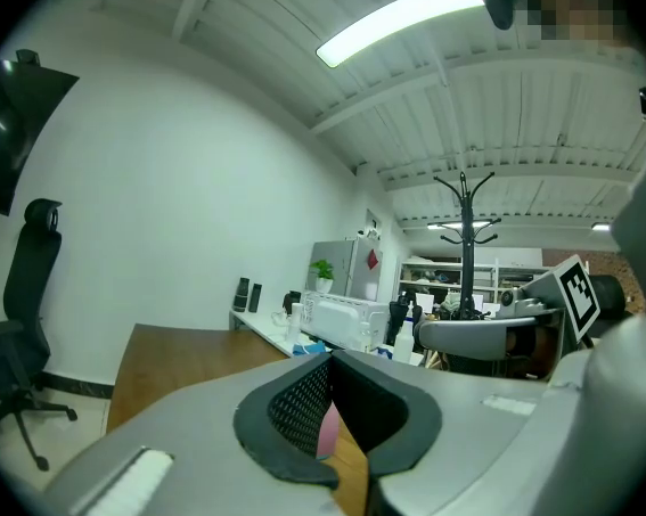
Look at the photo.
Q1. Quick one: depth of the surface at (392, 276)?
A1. Roughly 3192 millimetres.

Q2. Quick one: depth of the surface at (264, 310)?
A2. Roughly 1319 millimetres.

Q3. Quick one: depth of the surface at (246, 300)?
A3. Roughly 1136 millimetres.

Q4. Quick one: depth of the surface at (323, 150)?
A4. Roughly 1763 millimetres.

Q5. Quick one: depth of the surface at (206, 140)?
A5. Roughly 937 millimetres.

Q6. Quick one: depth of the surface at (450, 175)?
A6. Roughly 1814 millimetres.

